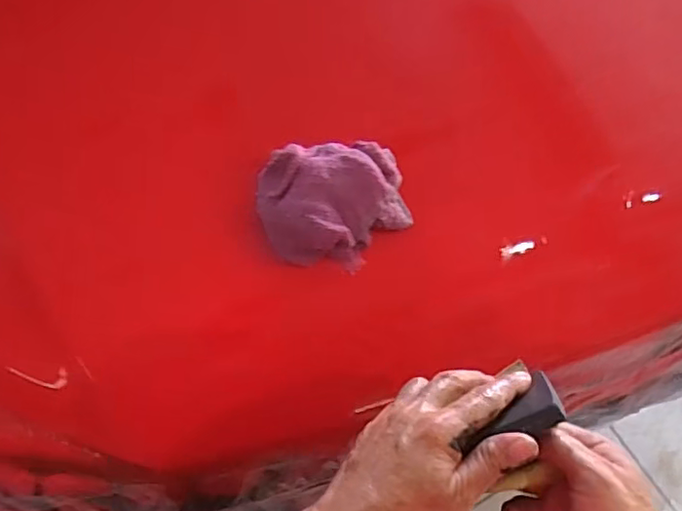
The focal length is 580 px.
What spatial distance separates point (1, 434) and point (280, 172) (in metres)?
0.34

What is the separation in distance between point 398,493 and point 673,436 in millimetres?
1348

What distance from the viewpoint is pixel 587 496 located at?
38.0cm

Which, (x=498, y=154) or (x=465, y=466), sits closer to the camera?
(x=465, y=466)

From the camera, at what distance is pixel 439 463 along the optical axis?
37.2cm

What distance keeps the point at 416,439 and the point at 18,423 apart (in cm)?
36.4

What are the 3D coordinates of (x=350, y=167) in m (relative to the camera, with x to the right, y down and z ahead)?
(0.008, -0.078, 0.517)

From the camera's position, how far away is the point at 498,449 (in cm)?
38.0

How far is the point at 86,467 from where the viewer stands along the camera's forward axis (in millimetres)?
534

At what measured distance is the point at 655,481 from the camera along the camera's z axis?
1.42m

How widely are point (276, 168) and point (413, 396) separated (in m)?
0.24

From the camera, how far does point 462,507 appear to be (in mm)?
367

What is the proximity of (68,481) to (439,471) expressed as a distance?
0.36 metres

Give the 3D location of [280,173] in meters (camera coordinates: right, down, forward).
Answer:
(-0.055, -0.075, 0.530)

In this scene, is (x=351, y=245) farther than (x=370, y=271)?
No

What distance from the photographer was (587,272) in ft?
2.07

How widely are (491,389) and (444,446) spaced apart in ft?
0.20

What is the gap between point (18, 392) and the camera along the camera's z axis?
1.672ft

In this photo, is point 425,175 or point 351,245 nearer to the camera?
point 351,245

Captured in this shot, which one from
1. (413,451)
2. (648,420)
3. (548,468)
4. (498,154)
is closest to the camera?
(413,451)

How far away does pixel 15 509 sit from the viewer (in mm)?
595

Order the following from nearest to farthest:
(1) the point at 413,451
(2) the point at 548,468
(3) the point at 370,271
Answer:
(1) the point at 413,451 → (2) the point at 548,468 → (3) the point at 370,271

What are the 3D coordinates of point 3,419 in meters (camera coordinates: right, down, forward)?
(-0.297, 0.144, 0.512)
